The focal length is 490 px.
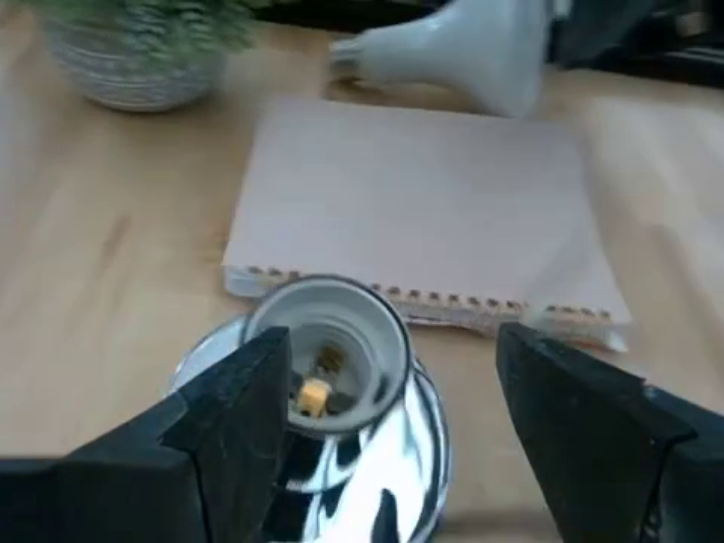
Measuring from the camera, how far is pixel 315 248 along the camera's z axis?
0.216 metres

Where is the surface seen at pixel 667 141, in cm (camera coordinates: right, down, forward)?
(20.3, -8.7, 32.8)

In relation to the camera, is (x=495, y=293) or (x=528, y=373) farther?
(x=495, y=293)

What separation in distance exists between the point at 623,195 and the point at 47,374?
295 mm

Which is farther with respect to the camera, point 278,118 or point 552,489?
point 278,118

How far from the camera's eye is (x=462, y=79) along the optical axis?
0.284 meters

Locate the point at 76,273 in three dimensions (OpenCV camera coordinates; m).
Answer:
(-0.112, 0.001, 0.186)

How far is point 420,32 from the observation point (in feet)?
0.924

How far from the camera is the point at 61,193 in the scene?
207mm

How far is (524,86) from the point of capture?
279mm

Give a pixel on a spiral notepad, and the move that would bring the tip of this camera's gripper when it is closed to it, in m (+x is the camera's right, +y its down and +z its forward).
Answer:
(426, 204), offset (0.025, -0.052, 0.137)

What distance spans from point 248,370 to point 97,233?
152mm

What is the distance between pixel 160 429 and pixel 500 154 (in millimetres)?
259

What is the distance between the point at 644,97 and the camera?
1.185ft

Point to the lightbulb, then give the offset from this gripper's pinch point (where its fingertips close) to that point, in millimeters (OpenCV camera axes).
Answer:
(448, 49), offset (42, -144, 166)

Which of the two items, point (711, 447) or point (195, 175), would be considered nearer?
point (711, 447)

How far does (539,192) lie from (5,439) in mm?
259

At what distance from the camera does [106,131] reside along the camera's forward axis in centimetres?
23.5

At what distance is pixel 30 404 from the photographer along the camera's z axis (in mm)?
155
